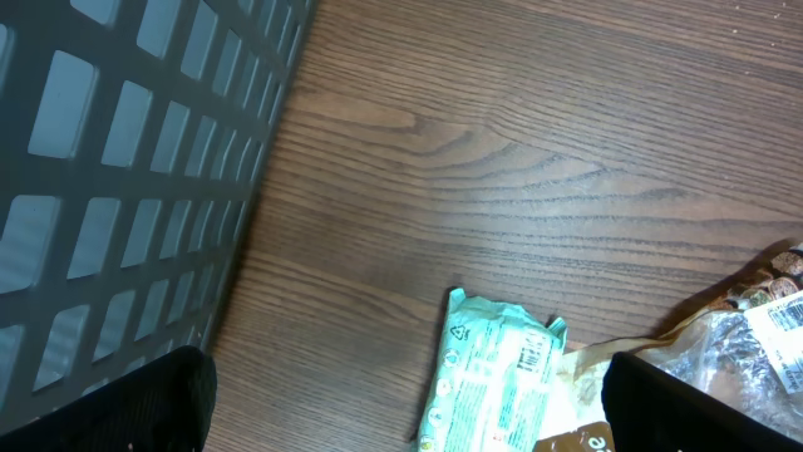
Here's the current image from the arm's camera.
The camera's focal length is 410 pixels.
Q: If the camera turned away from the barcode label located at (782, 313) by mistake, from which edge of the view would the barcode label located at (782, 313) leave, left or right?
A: right
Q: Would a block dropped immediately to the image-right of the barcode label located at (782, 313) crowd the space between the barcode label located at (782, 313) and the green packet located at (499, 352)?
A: no
